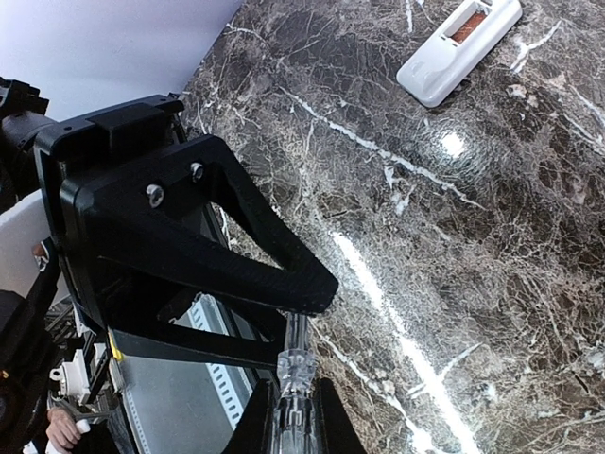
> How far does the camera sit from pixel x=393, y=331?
About 9.6 in.
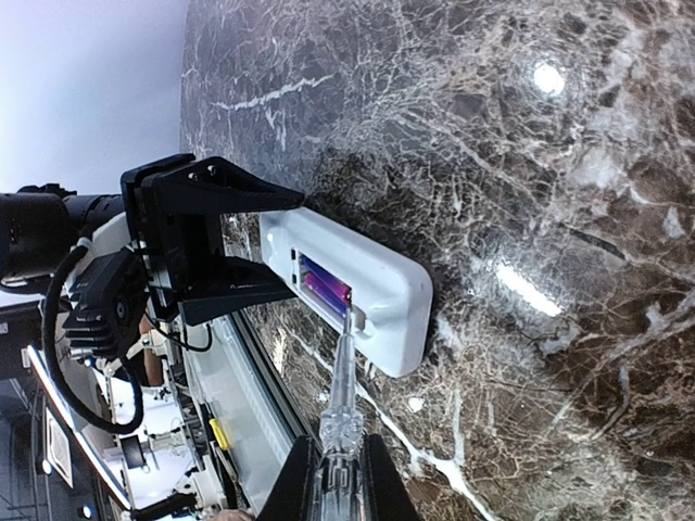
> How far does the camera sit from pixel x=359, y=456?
About 3.1 in.
